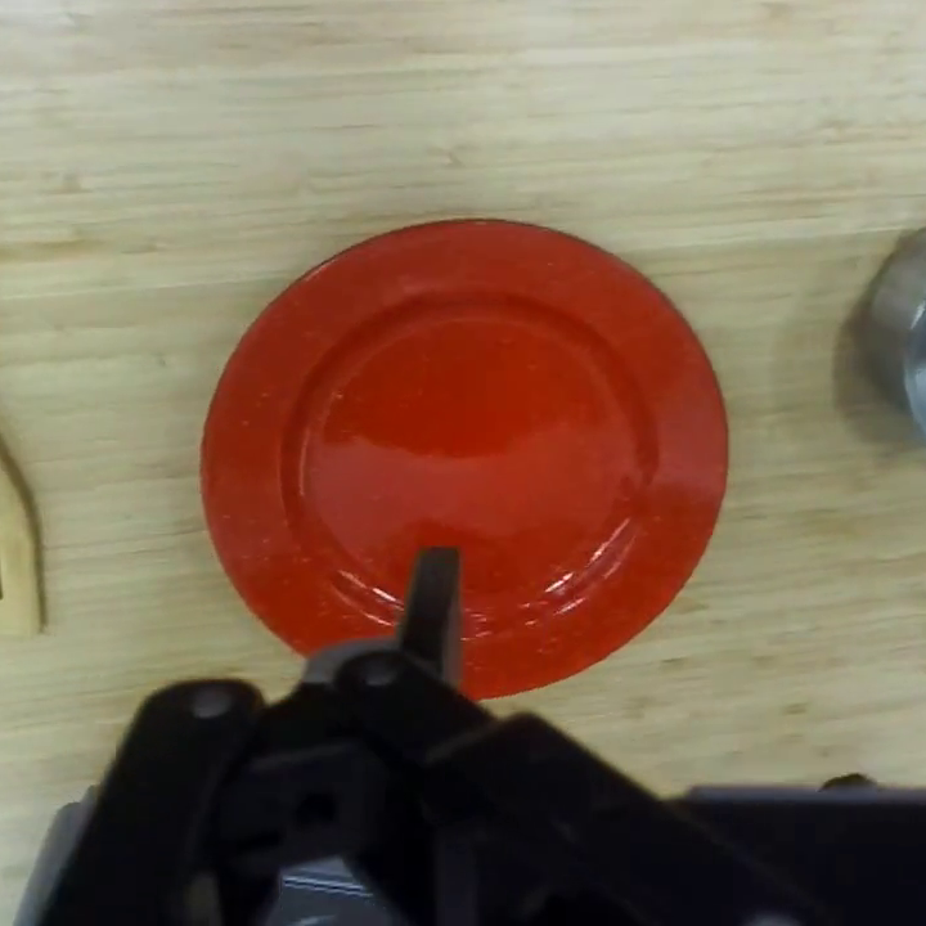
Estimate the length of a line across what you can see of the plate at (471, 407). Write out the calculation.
Real span ~ 25.3 cm
Opposite edges: (218, 389), (717, 515)
Apparent span = sqrt((717 - 218)**2 + (515 - 389)**2) = 515 px
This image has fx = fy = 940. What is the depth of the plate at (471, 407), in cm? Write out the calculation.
Distance from the camera = focal length * real span / apparent span = 940 * 25.3 / 515 = 46.2 cm
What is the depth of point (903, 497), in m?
0.534
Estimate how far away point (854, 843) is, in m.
0.090
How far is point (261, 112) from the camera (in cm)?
39.7
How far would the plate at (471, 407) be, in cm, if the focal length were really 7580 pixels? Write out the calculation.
Distance from the camera = focal length * real span / apparent span = 7580 * 25.3 / 515 = 372.4 cm
